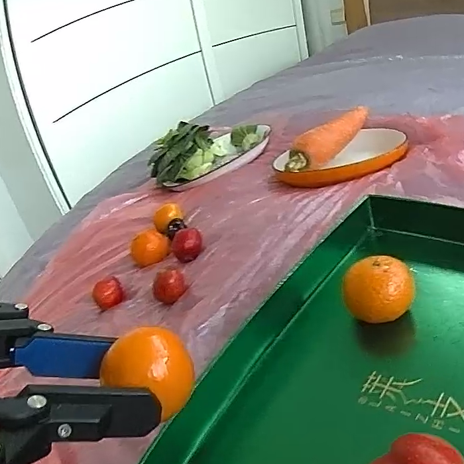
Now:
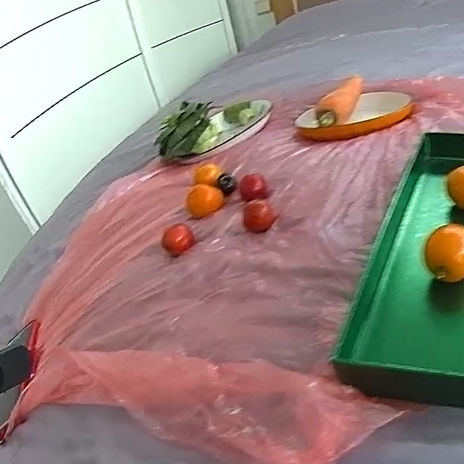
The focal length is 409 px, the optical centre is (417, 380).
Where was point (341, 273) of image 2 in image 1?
hidden
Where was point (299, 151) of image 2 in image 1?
[260, 198]
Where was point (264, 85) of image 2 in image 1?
[293, 104]
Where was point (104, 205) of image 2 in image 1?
[87, 226]
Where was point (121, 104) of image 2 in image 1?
[174, 100]
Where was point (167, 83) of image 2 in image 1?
[226, 83]
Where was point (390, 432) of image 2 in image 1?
out of view
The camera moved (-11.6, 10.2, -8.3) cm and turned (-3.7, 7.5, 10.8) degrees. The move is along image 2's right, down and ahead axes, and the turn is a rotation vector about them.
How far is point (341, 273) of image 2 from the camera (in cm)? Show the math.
In image 1: hidden, so can't triangulate
Depth by eye ≈ 29.9 cm
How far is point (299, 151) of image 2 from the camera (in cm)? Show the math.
In image 1: (260, 198)
Lens distortion: too large to triangulate
Depth by eye ≈ 44.9 cm
